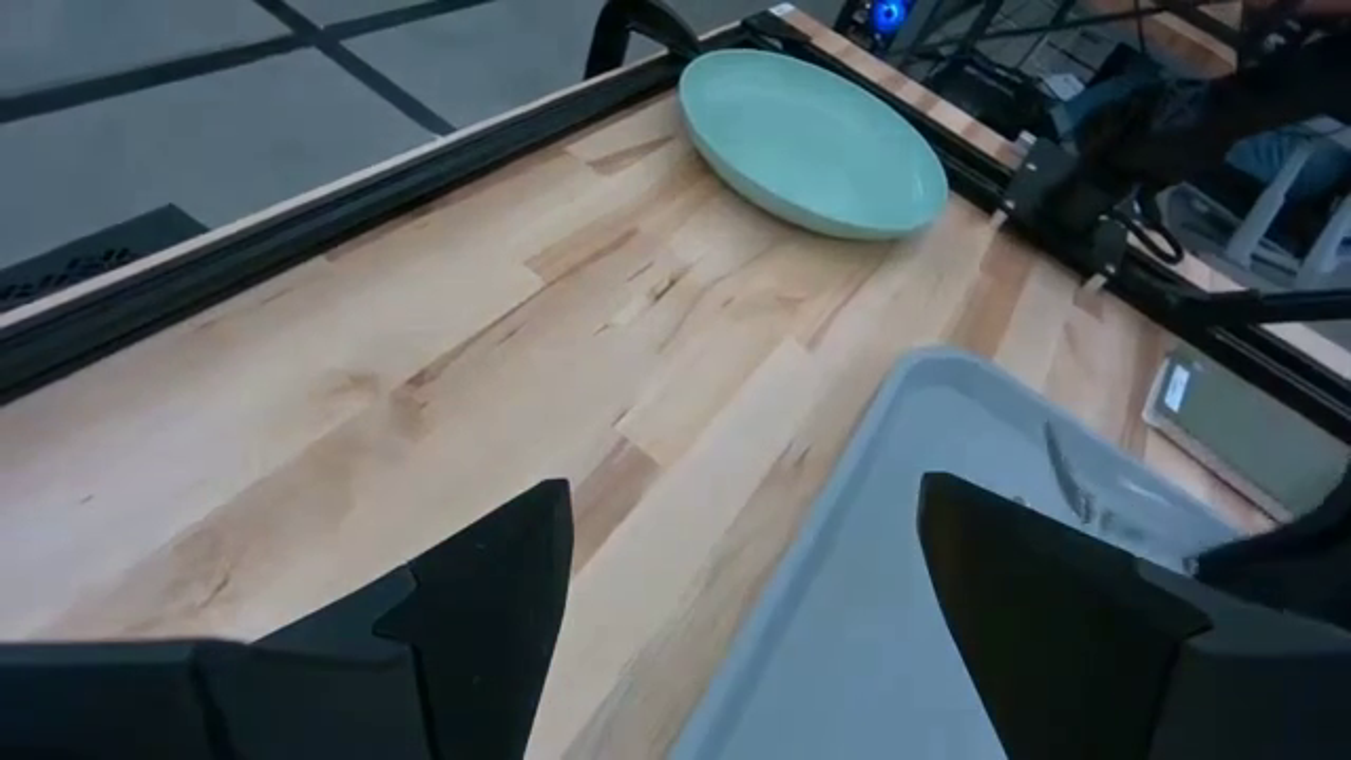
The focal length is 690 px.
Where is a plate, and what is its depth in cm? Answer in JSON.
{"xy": [809, 146], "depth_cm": 63.3}
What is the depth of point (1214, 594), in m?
0.07
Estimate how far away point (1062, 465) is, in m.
0.46
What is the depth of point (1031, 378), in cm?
52.7
